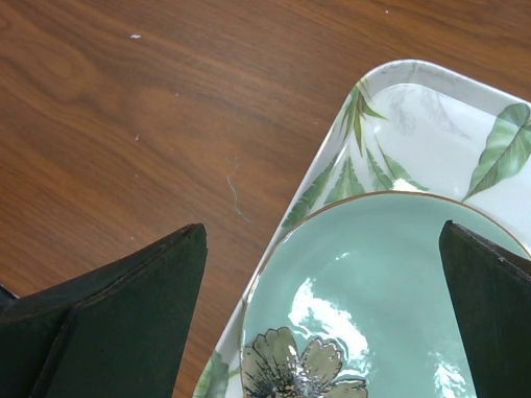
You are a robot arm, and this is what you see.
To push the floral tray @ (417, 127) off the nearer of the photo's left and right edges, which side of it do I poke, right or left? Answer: Left.
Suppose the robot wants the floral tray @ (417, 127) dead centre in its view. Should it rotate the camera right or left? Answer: Right.
